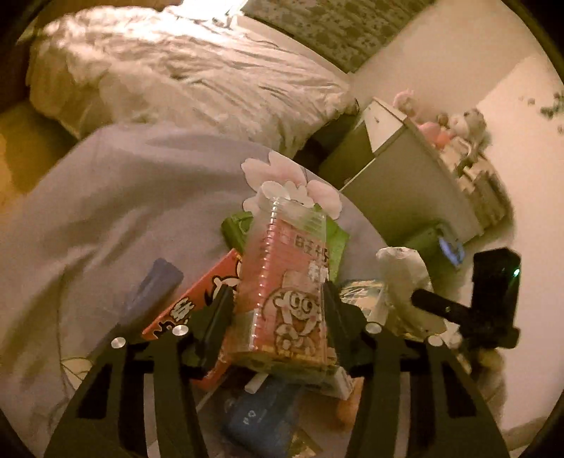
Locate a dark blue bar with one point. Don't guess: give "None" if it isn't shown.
(152, 285)
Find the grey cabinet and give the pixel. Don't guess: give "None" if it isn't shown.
(405, 175)
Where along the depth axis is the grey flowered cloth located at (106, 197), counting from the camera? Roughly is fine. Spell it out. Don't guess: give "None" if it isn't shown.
Thirteen centimetres
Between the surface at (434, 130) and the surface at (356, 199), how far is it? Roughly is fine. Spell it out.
Fifty-two centimetres
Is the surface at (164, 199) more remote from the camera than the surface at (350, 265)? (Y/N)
N
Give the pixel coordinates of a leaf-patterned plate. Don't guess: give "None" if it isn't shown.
None
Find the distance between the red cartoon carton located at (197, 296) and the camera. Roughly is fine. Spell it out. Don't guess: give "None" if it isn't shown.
Twelve centimetres
